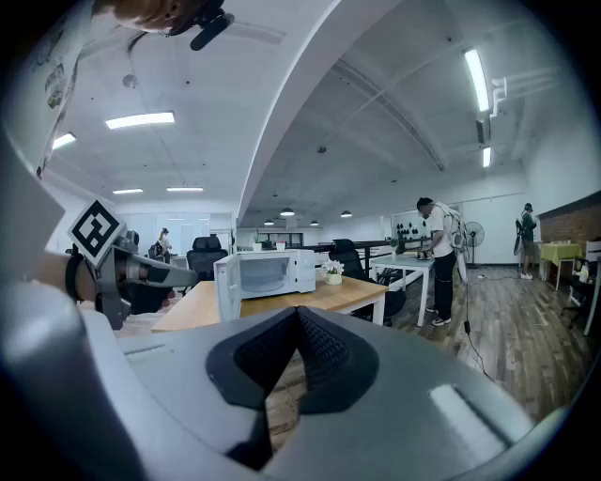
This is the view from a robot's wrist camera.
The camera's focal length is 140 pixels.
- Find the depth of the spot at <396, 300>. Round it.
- Approx. 1.1 metres.
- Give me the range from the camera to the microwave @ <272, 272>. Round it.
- Approx. 1.0 metres.
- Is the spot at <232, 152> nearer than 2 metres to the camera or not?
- No.
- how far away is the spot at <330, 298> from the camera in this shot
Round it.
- Approx. 0.7 metres.
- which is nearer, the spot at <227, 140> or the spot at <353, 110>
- The spot at <353, 110>.
